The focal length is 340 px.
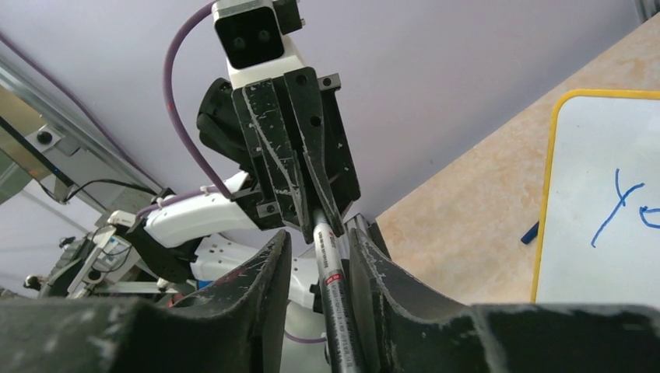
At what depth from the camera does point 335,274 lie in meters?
0.132

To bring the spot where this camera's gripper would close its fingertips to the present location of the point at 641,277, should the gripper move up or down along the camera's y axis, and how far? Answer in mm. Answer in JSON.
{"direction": "down", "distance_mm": 50}

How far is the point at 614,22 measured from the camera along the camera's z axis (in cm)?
68.2

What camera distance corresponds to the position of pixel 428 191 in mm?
728

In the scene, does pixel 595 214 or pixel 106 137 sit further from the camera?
pixel 106 137

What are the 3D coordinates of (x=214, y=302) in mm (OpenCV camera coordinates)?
(-23, 23, 66)

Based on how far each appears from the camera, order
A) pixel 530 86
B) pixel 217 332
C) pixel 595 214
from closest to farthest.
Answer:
pixel 217 332
pixel 595 214
pixel 530 86

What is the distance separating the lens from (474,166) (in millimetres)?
684

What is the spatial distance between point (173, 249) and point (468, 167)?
0.571 meters

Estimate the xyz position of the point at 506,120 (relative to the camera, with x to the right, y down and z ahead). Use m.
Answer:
(0.400, -0.156, 0.760)

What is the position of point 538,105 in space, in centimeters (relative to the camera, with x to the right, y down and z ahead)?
(42.4, -17.0, 67.8)

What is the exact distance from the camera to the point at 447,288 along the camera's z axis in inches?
21.08

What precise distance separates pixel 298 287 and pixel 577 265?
0.342 meters

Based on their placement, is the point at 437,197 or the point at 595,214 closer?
the point at 595,214

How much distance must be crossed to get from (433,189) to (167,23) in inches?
23.69

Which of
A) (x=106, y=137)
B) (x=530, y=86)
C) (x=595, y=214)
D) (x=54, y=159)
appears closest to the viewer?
(x=595, y=214)

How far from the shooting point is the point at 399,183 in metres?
0.816

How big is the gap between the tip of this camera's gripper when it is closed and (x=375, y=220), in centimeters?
72.3

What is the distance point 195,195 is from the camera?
0.440 metres

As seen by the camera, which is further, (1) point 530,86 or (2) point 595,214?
(1) point 530,86

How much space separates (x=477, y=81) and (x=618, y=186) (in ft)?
1.649

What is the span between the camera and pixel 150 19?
585 mm

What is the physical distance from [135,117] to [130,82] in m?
0.068

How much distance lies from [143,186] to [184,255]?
1.003 ft

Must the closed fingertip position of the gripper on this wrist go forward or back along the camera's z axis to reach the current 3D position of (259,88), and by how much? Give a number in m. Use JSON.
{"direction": "forward", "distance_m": 0.082}

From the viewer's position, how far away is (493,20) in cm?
65.9

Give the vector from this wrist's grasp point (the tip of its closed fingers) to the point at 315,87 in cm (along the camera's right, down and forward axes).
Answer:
(-0.6, -9.0, 8.2)
